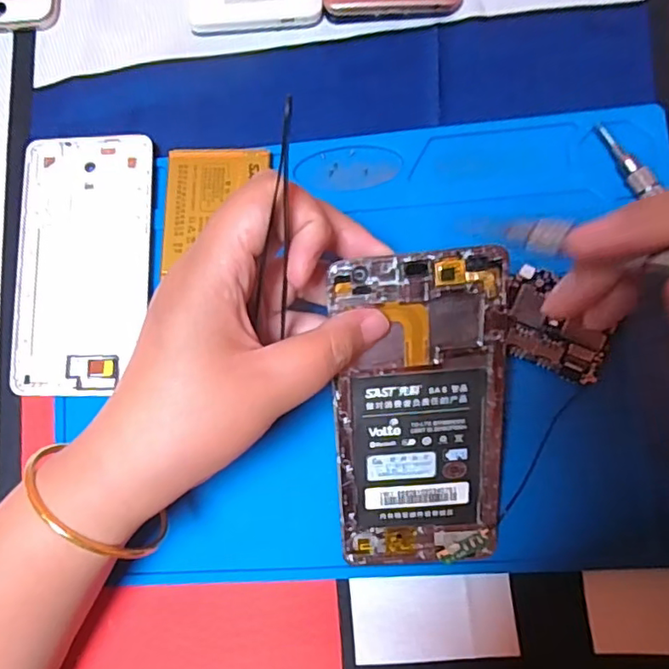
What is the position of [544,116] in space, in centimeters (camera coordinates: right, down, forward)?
(10.3, -10.6, 33.7)

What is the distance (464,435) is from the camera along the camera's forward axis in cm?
25.7

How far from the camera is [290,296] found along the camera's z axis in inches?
9.87

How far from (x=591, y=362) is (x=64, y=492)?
247 millimetres

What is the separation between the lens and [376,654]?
0.842ft

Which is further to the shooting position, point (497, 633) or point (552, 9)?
point (552, 9)

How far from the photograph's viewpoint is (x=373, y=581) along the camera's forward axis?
270 millimetres

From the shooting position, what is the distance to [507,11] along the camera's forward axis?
360 millimetres

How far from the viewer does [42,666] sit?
8.00 inches

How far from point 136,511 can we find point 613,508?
8.65 inches

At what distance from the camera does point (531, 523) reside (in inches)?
11.04

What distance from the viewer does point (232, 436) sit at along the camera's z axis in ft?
0.65

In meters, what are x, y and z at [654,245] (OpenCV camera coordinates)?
(0.084, -0.021, 0.176)

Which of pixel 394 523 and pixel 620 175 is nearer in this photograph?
pixel 394 523

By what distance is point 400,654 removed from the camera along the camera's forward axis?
258 millimetres

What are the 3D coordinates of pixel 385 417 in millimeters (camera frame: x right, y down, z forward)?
(20, 39, 253)

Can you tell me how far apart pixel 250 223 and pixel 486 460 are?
14.5 centimetres

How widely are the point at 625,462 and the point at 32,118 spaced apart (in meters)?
0.36

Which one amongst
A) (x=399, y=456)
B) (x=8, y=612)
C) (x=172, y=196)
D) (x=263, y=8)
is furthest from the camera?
(x=263, y=8)

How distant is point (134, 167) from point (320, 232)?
15.6 cm

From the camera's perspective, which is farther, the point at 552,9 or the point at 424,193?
the point at 552,9

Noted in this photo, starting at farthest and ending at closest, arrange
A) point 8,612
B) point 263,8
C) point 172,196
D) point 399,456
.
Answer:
point 263,8, point 172,196, point 399,456, point 8,612

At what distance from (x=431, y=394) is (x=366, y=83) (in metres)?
0.19
